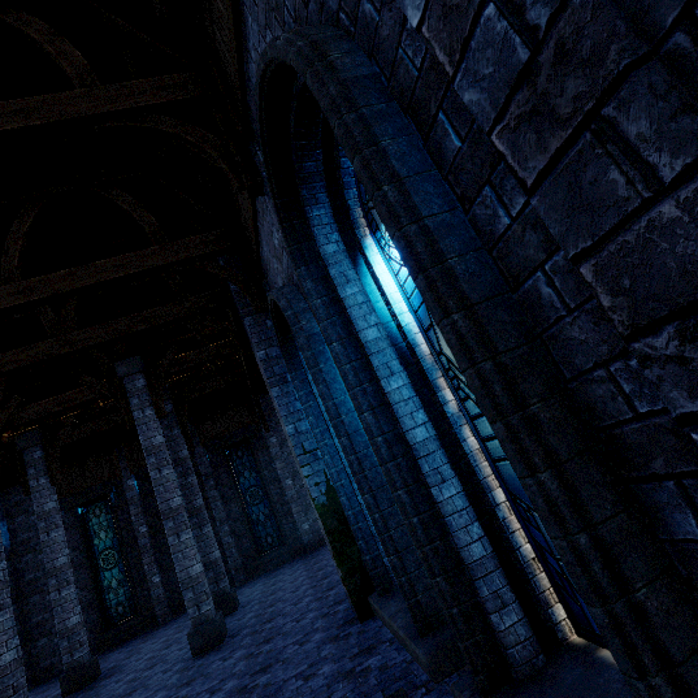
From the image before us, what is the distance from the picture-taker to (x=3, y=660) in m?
8.61

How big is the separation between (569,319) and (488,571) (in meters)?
2.10

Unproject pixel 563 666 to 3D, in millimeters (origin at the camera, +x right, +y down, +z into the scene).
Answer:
(1268, 1876, 2502)

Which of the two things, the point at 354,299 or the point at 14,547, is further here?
the point at 14,547

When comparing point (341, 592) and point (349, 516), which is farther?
point (341, 592)

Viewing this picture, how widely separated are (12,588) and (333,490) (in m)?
15.7

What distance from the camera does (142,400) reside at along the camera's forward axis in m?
10.9

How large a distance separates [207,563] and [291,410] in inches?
306

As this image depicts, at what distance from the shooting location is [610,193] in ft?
3.31

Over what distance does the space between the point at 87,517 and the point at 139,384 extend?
9.81 meters

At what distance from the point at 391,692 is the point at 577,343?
4.74 metres

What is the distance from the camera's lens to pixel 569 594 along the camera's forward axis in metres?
2.58

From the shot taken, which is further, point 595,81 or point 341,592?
point 341,592

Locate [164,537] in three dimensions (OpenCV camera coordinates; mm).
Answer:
(-7532, 7673, 16887)

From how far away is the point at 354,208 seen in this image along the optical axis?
3474 millimetres

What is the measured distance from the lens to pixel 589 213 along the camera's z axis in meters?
1.08

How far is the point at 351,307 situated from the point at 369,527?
3.56m

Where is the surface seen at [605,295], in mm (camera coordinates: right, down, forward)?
(680, -142, 1118)

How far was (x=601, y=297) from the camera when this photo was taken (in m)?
1.13

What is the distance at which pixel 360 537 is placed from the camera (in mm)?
5599

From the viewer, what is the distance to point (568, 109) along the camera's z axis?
103 cm

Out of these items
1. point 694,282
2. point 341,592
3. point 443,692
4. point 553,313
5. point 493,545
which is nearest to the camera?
point 694,282

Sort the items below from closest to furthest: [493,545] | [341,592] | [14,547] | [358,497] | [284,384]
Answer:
[493,545], [358,497], [284,384], [341,592], [14,547]
